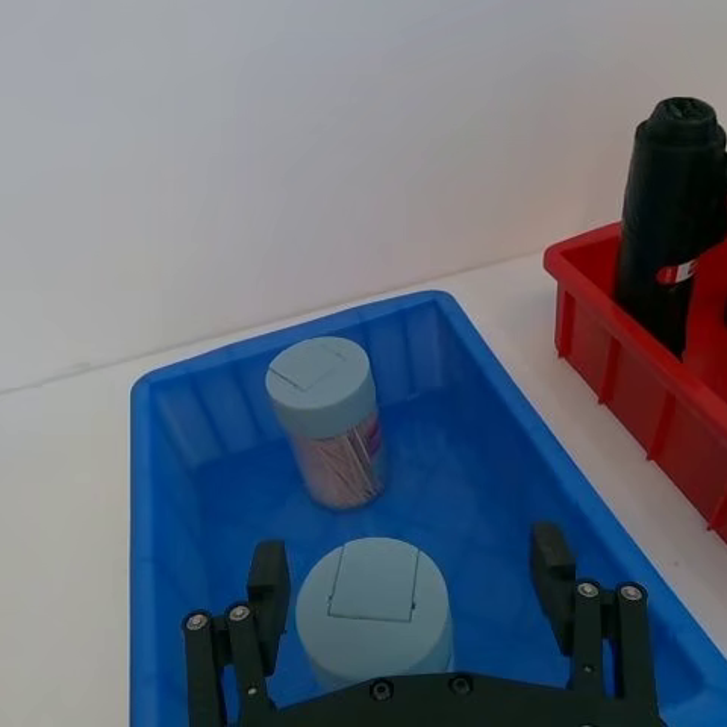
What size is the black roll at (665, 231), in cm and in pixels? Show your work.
True size ~ 10.5 cm
Endpoints: (638, 319), (706, 103)
Apparent size = sqrt((706 - 638)**2 + (319 - 103)**2) = 226 px
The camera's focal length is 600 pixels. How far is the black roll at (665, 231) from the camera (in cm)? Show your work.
Distance = focal length * true size / apparent size = 600 * 10.5 / 226 = 27.9 cm
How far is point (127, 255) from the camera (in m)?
0.384
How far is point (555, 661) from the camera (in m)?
0.247
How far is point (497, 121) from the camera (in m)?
0.404
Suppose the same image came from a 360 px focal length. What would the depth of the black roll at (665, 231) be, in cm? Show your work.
Distance = focal length * true size / apparent size = 360 * 10.5 / 226 = 16.7 cm
